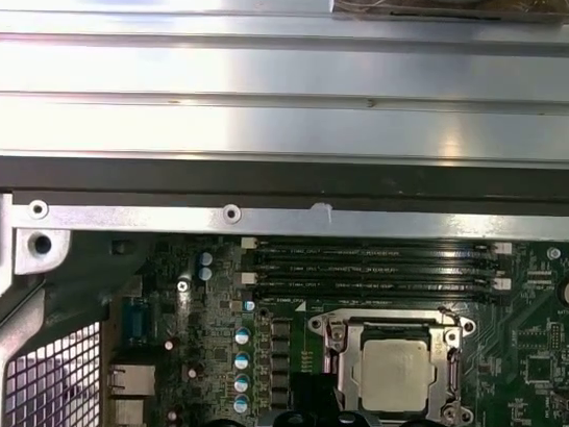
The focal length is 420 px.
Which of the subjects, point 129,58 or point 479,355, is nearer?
point 479,355

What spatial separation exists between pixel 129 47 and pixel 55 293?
0.210 meters

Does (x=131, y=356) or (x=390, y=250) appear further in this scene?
(x=390, y=250)

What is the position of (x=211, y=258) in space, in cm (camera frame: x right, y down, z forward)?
(-4.4, 2.7, 24.8)

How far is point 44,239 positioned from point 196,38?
216 mm

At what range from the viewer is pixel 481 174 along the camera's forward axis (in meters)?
0.105

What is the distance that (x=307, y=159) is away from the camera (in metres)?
0.284

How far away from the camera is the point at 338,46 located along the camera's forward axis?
28.5 centimetres

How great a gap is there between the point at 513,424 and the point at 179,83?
0.307m

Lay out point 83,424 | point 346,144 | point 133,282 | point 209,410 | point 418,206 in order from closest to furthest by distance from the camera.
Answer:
point 418,206 → point 83,424 → point 133,282 → point 209,410 → point 346,144

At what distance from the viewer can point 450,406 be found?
9.57 inches

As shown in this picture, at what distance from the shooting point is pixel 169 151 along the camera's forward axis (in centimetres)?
28.1

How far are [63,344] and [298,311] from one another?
12.9cm

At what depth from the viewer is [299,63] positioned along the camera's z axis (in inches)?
11.21

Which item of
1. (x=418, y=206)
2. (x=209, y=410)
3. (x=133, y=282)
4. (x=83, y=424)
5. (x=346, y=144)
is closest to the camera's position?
(x=418, y=206)

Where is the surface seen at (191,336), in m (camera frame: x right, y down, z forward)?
(-0.057, 0.076, 0.251)

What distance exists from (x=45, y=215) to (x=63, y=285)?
0.038 m

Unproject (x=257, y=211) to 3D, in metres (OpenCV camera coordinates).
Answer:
(-0.007, 0.000, 0.106)

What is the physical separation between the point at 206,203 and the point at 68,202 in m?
0.036

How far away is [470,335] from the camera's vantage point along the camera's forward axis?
251 millimetres

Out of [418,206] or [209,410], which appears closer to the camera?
[418,206]

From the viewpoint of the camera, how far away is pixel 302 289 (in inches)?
9.93

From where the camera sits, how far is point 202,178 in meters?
0.105
